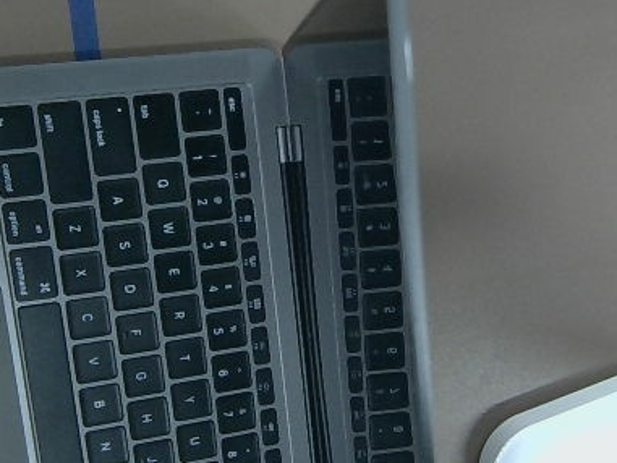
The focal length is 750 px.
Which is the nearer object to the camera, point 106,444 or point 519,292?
point 106,444

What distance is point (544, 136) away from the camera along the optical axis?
354mm

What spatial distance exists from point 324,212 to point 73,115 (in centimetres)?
11.2

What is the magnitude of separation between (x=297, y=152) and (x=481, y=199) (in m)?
0.093

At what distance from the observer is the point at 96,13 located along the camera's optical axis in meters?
0.312

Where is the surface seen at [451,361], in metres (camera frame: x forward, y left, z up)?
(0.360, -0.068, -0.063)

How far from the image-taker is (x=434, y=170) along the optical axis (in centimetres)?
34.6

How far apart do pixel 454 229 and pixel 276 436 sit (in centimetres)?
12.6

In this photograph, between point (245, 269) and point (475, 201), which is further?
point (475, 201)

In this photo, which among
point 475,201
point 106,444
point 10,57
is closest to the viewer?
point 10,57

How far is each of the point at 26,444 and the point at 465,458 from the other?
20.2 cm

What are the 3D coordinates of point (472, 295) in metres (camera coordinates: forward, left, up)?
(0.358, -0.078, -0.031)

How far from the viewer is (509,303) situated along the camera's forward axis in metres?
0.362

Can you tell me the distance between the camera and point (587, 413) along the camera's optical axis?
1.197 feet

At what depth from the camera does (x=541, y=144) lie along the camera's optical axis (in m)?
0.354

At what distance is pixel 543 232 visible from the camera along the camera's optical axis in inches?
14.17

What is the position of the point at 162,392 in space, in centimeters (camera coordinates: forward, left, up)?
(33.2, 6.3, -7.0)

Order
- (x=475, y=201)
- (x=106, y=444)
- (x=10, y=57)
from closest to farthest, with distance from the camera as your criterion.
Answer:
1. (x=10, y=57)
2. (x=106, y=444)
3. (x=475, y=201)

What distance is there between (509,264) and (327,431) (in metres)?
0.116

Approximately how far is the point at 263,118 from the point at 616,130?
17.3 centimetres

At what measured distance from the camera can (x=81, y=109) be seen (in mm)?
308

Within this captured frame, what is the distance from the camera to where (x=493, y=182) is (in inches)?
13.86

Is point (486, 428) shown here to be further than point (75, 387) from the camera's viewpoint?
Yes
